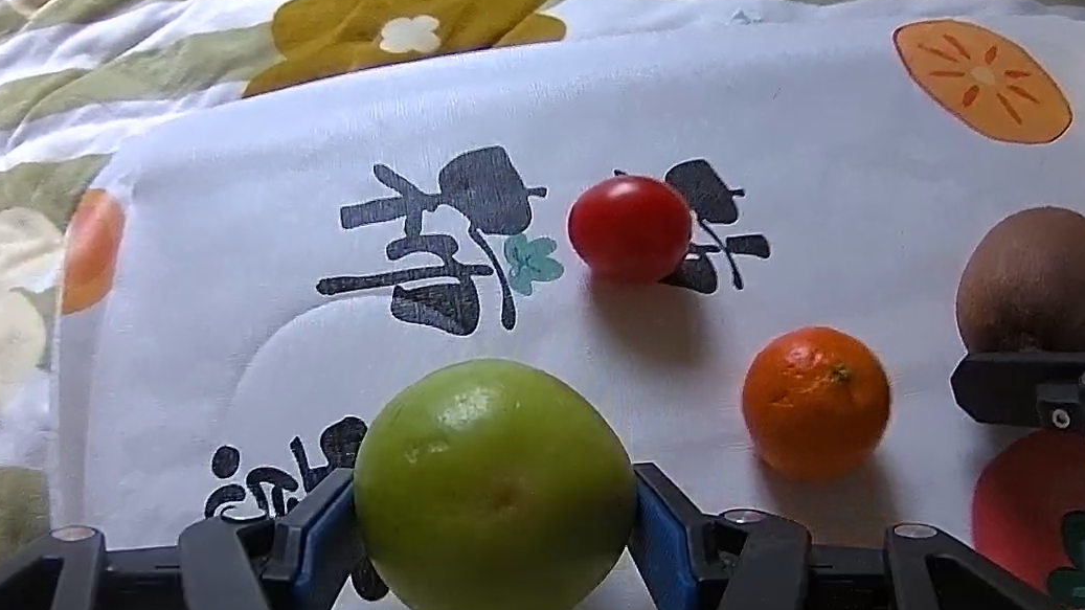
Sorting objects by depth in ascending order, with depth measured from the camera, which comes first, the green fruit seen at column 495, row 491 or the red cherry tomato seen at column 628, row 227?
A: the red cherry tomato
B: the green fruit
B
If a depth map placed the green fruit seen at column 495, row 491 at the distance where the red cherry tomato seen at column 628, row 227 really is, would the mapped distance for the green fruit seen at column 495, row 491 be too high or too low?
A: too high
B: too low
A
